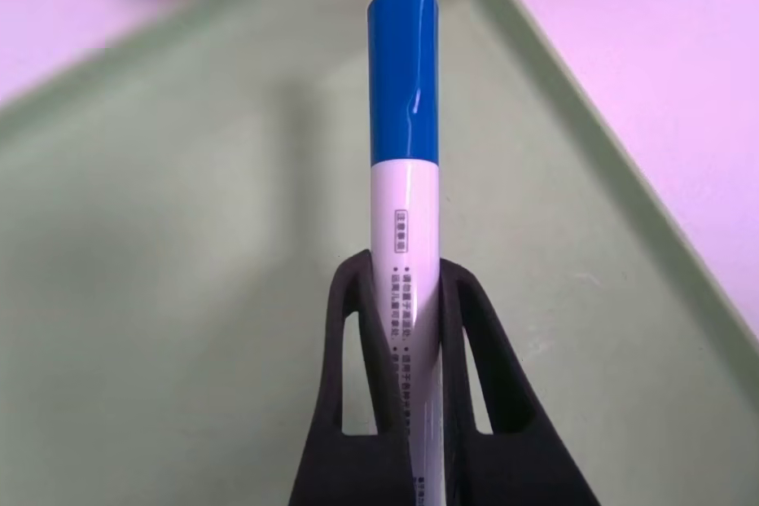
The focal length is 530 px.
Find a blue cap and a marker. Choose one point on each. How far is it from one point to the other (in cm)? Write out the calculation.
Blue cap: pixel (392, 23), depth ≈ 14.3 cm
Marker: pixel (396, 129), depth ≈ 14.2 cm
Gap across the image ≈ 2.9 cm
Depth gap = 14.3 − 14.2 = 0.1 cm
Total distance = √(gap across the image² + depth gap²) = √(2.9² + 0.1²) = 2.9 cm
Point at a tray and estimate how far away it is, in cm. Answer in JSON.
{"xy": [92, 257], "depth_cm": 18.0}
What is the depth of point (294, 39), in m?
0.189
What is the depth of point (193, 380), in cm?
17.6
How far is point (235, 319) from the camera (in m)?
0.179
